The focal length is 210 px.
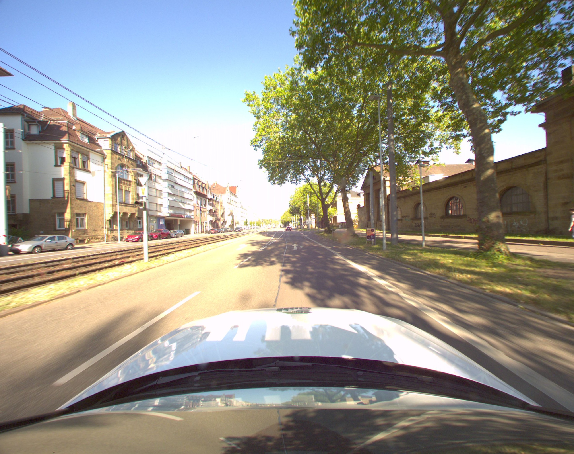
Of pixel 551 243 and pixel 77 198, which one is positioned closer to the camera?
pixel 551 243

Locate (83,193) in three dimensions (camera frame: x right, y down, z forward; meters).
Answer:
(-25.61, -3.95, 26.54)

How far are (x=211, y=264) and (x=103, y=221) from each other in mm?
29897

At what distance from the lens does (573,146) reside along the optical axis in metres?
12.0

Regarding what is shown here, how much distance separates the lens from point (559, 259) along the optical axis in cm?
712

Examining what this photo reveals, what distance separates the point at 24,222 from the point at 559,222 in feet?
154

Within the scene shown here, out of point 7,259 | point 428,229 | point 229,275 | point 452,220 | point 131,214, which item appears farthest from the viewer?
point 131,214

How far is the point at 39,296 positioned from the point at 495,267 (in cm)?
1147

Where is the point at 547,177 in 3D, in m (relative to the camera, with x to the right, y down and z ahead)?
(15.61, -2.92, 13.04)

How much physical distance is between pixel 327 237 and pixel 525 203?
17053 millimetres

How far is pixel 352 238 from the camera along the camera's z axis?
69.0 feet

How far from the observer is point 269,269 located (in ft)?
25.5

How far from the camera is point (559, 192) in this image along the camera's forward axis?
41.2ft

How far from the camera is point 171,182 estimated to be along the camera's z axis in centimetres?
4807

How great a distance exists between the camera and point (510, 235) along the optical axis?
1291cm

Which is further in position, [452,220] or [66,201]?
[66,201]

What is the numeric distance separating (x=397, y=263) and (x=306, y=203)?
61.2 meters

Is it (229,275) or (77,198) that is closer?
(229,275)

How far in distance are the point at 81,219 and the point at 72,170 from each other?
5.84 m

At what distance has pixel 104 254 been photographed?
1387 centimetres

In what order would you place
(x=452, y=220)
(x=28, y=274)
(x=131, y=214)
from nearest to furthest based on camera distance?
(x=28, y=274) → (x=452, y=220) → (x=131, y=214)

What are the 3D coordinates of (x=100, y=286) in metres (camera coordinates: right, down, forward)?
(-5.02, 1.57, 5.66)

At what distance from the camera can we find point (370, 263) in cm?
890
